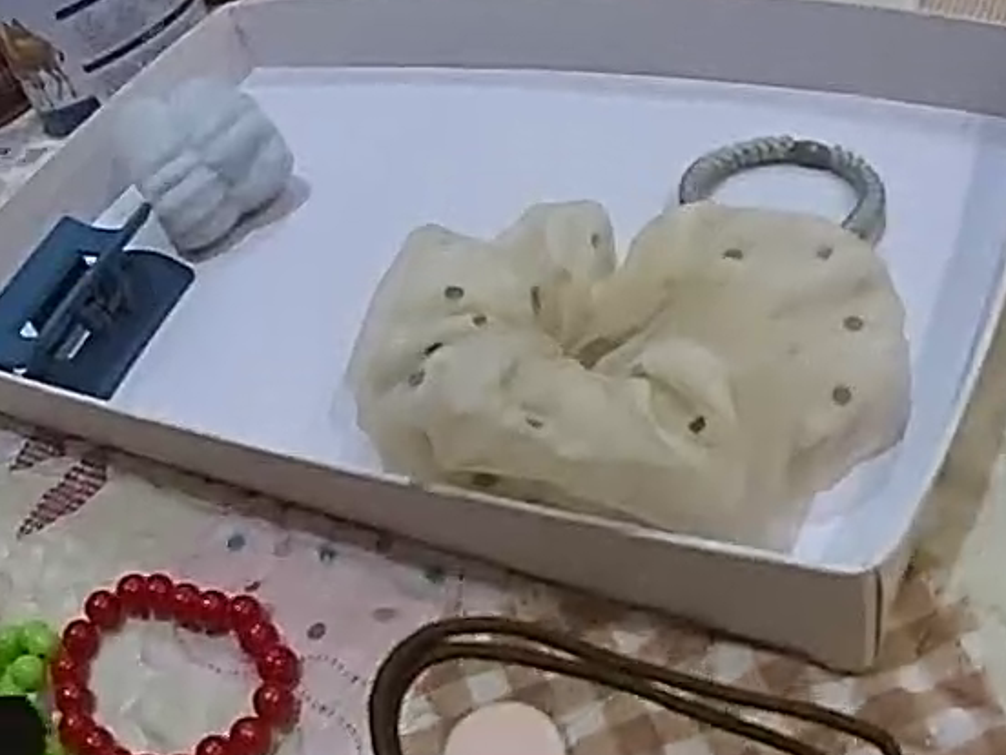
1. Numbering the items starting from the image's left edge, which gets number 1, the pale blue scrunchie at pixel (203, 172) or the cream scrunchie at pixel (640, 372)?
the pale blue scrunchie
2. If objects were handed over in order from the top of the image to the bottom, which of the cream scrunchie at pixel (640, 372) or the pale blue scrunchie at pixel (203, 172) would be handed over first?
the pale blue scrunchie
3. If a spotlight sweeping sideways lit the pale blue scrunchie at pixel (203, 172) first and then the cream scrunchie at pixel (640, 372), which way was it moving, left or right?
right
